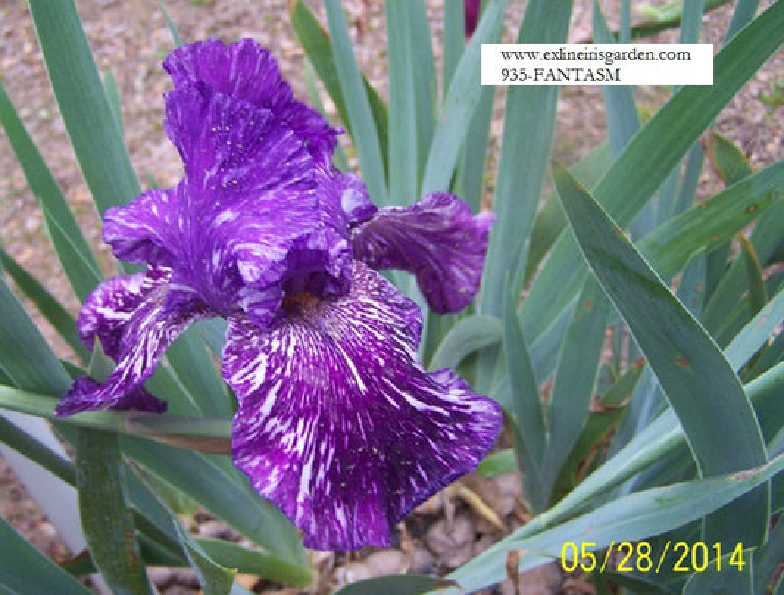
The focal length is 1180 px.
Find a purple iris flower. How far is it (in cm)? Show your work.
Location: (296, 305)
Endpoints: (164, 67), (411, 508)
Apparent span = sqrt((411 - 164)^2 + (508 - 67)^2) = 505 px
Physical span ≈ 14.4 cm
Distance = focal length * physical span / apparent span = 1180 * 14.4 / 505 = 33.6 cm
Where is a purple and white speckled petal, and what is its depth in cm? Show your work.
Location: (349, 413)
Endpoints: (246, 318), (419, 501)
Apparent span = sqrt((419 - 246)^2 + (501 - 318)^2) = 252 px
Physical span ≈ 7.1 cm
Distance = focal length * physical span / apparent span = 1180 * 7.1 / 252 = 33.2 cm
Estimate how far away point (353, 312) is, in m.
0.351
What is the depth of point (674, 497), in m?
0.329
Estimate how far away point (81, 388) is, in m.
0.346
